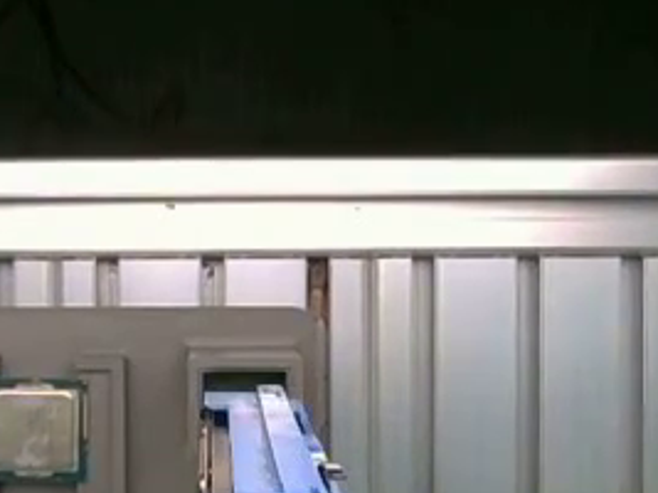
What's the distance from my viewpoint to the chip located at (33,430) (cm)?
33.9 cm.
Along the viewing direction, how far away is the surface at (491,309) (cm)?
38.0 cm.
What depth does the camera see the surface at (624,176) at (cm)?
38.3 cm.
So how far away from us is the surface at (343,225) in this picture (cm)?
37.3 cm.
How far into the scene is the surface at (94,279), counting from the camera (cm)?
36.2 cm.
At what distance from the camera does the surface at (259,141) appear (cm)?
120.6 cm.
